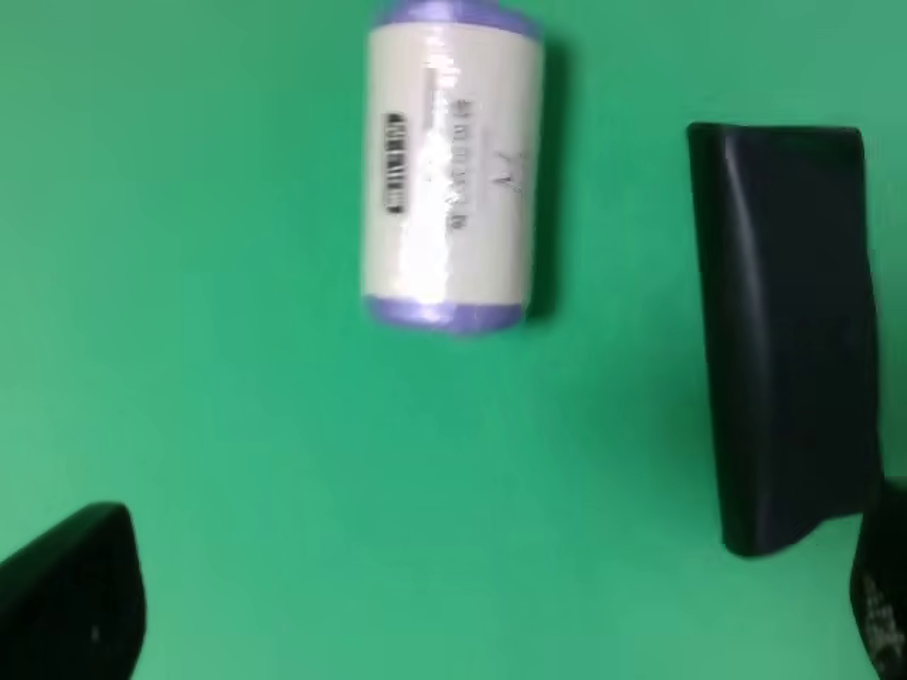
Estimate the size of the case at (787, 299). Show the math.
Actual span ≈ 15.3 cm
Endpoints: (774, 127), (807, 535)
Span in the image = sqrt((807 - 774)^2 + (535 - 127)^2) = 409 px
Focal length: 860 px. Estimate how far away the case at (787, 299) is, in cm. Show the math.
Distance = focal length * actual span / span in the image = 860 * 15.3 / 409 = 32.2 cm
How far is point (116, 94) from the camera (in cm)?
33.6
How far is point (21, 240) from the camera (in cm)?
34.4
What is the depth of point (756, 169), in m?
0.31
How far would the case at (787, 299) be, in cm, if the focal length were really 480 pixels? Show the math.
Distance = focal length * actual span / span in the image = 480 * 15.3 / 409 = 18.0 cm
